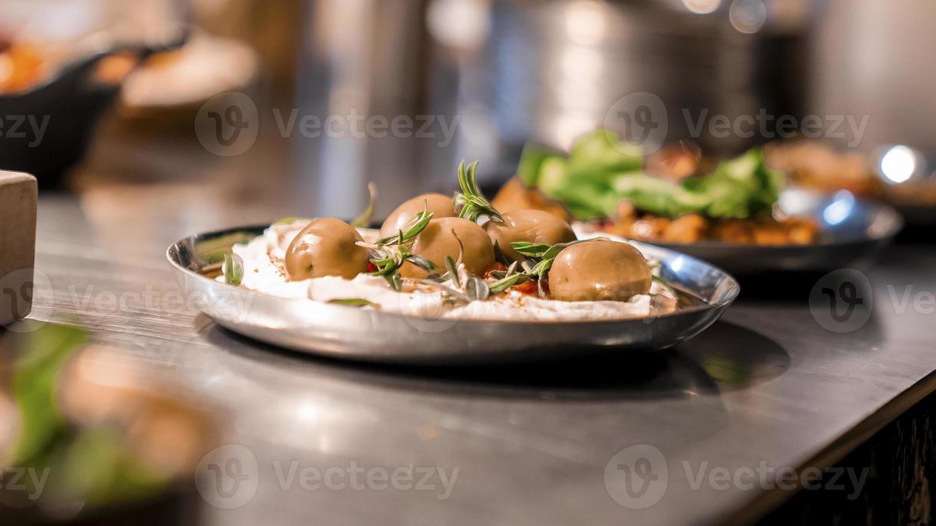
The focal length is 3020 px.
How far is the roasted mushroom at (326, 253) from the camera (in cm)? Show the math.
Edges: (285, 253), (368, 253)
Actual span ≈ 2.7 cm
Span in the image = 368 − 285 = 83 px
Distance from the camera = focal length × actual span ÷ span in the image = 3020 × 2.7 ÷ 83 = 98.2 cm
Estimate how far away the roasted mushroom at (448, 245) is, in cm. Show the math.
Edges: (411, 249), (495, 250)
Actual span ≈ 2.8 cm
Span in the image = √((495 − 411)² + (250 − 249)²) = 84 px
Distance from the camera = focal length × actual span ÷ span in the image = 3020 × 2.8 ÷ 84 = 100.7 cm
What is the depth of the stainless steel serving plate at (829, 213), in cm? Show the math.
Edges: (655, 242), (901, 228)
Actual span ≈ 9.4 cm
Span in the image = √((901 − 655)² + (242 − 228)²) = 246 px
Distance from the camera = focal length × actual span ÷ span in the image = 3020 × 9.4 ÷ 246 = 115.4 cm
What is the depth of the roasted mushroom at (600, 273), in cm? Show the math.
Edges: (547, 273), (652, 273)
Actual span ≈ 3.4 cm
Span in the image = 652 − 547 = 105 px
Distance from the camera = focal length × actual span ÷ span in the image = 3020 × 3.4 ÷ 105 = 97.8 cm
